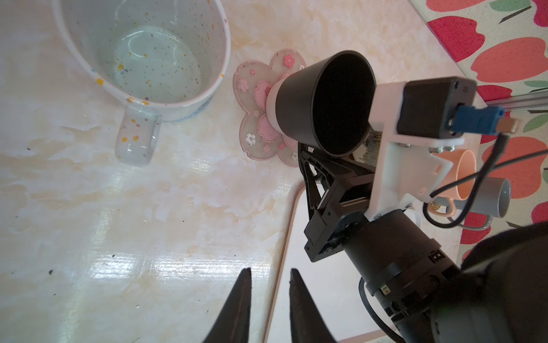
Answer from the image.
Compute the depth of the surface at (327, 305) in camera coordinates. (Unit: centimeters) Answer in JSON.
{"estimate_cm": 34.4}

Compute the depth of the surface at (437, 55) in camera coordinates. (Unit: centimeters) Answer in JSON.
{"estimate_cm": 45.8}

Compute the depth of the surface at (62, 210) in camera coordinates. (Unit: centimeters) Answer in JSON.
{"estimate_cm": 17.4}

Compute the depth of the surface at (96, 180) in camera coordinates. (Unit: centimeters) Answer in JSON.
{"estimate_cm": 18.3}

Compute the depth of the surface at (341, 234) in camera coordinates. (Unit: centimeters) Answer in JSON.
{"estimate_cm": 15.3}

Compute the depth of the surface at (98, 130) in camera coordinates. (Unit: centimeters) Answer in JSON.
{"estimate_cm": 18.1}

